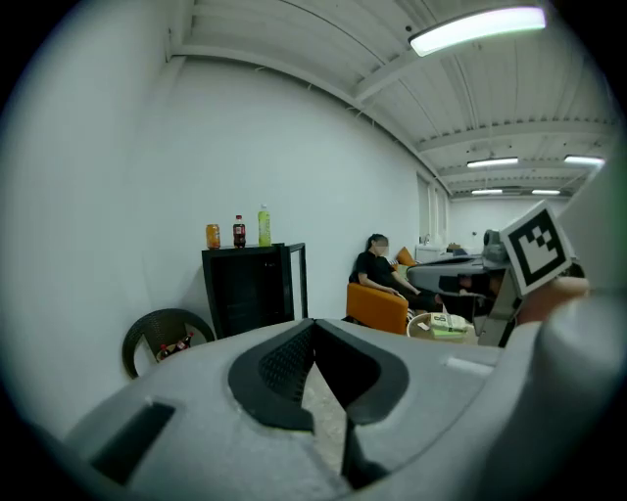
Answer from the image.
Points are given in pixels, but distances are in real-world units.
d(point (x=296, y=326), point (x=361, y=313)) ... 1.656 meters
sensor-to-point (x=222, y=191) distance ... 0.888 meters
lens-to-point (x=303, y=208) distance ... 1.256 meters
depth at point (x=396, y=309) ... 1.141 meters
point (x=303, y=208) to point (x=284, y=169) dist ... 0.365 meters
